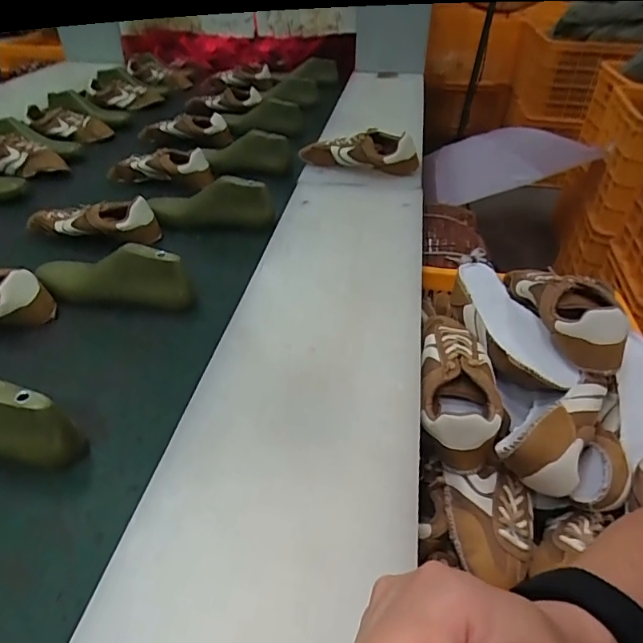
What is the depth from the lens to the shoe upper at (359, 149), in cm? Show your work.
Edge pixels: (300, 150), (419, 164)
Physical size across the view ≈ 23.3 cm
Size in pixels = √((419 − 300)² + (164 − 150)²) = 120 px
Focal length ≈ 500 px
Distance = focal length × physical size / size in pixels = 500 × 23.3 / 120 = 97.1 cm
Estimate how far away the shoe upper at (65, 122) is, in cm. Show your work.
Edge pixels: (26, 115), (113, 136)
Physical size across the view ≈ 22.7 cm
Size in pixels = √((113 − 26)² + (136 − 115)²) = 89 px
Distance = focal length × physical size / size in pixels = 500 × 22.7 / 89 = 127.5 cm
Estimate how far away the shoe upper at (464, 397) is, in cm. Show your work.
Edge pixels: (458, 320), (458, 471)
Physical size across the view ≈ 19.2 cm
Size in pixels = 471 − 320 = 151 px
Distance = focal length × physical size / size in pixels = 500 × 19.2 / 151 = 63.6 cm
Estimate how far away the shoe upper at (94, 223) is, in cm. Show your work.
Edge pixels: (29, 218), (162, 231)
Physical size across the view ≈ 23.1 cm
Size in pixels = √((162 − 29)² + (231 − 218)²) = 134 px
Distance = focal length × physical size / size in pixels = 500 × 23.1 / 134 = 86.2 cm
